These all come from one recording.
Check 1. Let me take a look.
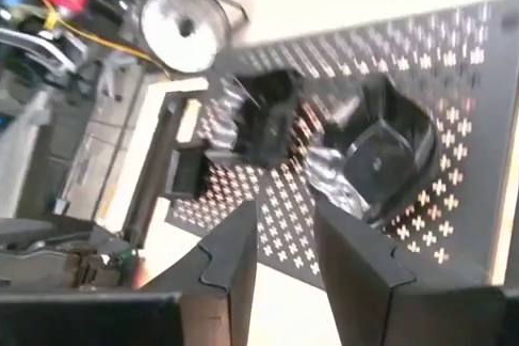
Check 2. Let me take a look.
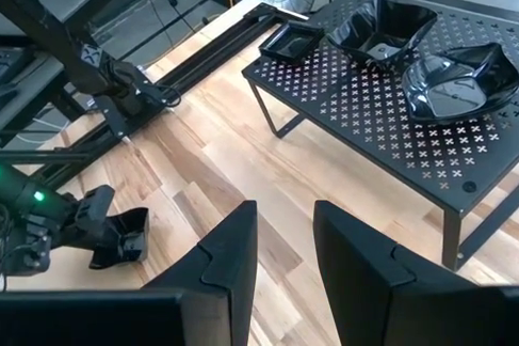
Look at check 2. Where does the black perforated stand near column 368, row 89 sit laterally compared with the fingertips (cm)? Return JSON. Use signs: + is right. {"right_cm": 10.9}
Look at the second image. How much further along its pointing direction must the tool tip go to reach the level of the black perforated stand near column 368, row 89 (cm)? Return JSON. {"result_cm": 27.9}
